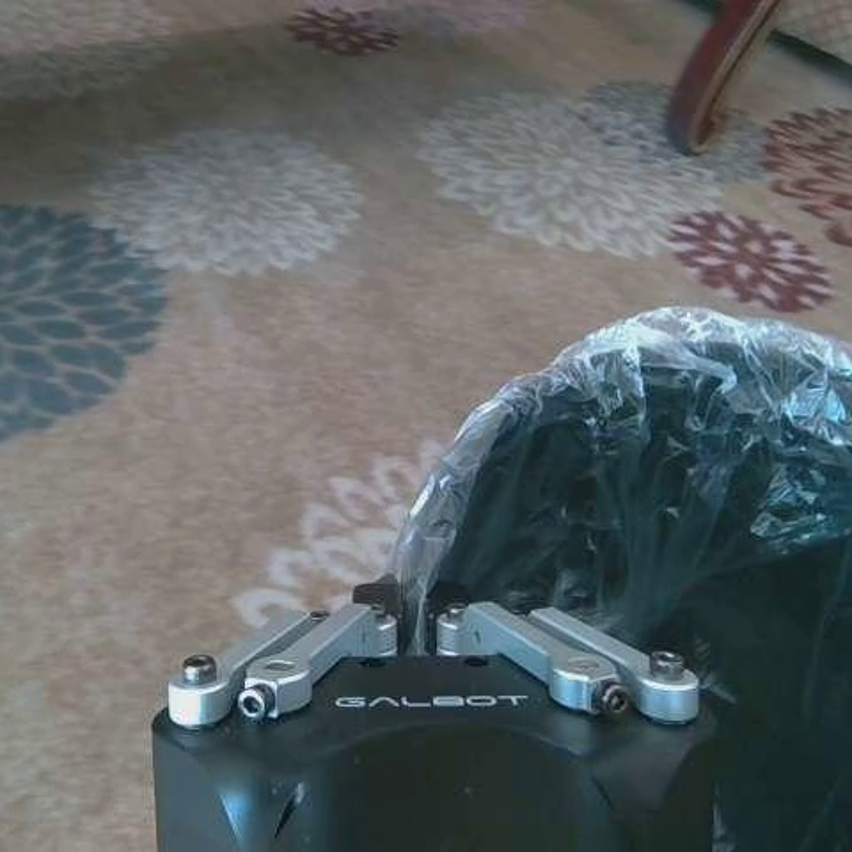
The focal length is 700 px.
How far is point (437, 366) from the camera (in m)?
0.731
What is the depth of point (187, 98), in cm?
104.4
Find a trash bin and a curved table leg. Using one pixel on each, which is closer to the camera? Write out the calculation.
Trash bin: pixel (742, 439), depth ≈ 23.5 cm
Curved table leg: pixel (694, 98), depth ≈ 102.0 cm
Depths: 23.5 < 102.0
Closer to the camera: trash bin
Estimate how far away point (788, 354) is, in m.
0.227
